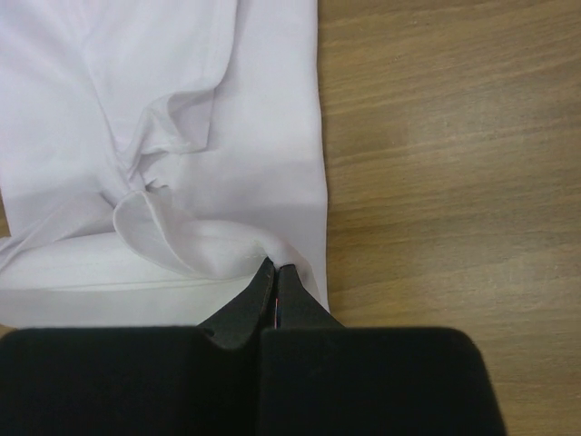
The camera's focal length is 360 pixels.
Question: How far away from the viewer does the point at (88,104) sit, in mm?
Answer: Approximately 229 mm

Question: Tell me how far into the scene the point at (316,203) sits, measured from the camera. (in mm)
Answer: Approximately 208 mm

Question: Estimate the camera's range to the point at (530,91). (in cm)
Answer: Approximately 17.4 cm

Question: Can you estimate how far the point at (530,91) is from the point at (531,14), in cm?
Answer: Approximately 3.5 cm

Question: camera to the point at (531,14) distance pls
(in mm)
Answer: Approximately 168 mm

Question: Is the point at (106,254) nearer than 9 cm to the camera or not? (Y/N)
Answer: N

